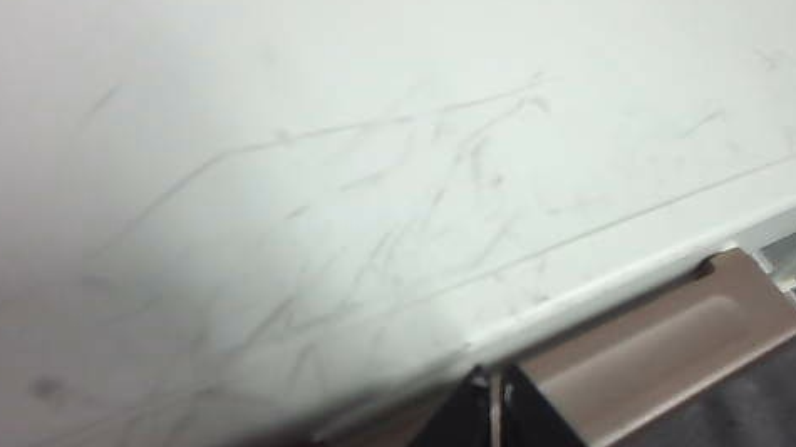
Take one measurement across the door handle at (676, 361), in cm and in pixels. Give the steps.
Actual size ≈ 2.3 cm
Endpoints: (642, 305), (696, 393)
Size in pixels = √((696 − 642)² + (393 − 305)²) = 103 px
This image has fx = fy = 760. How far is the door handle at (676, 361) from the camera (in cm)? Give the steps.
Depth = focal length × actual size / size in pixels = 760 × 2.3 / 103 = 17.0 cm
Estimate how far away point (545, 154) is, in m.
0.18
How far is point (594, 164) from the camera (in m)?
0.18
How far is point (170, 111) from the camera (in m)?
0.16
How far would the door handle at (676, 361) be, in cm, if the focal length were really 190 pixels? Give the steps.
Depth = focal length × actual size / size in pixels = 190 × 2.3 / 103 = 4.2 cm
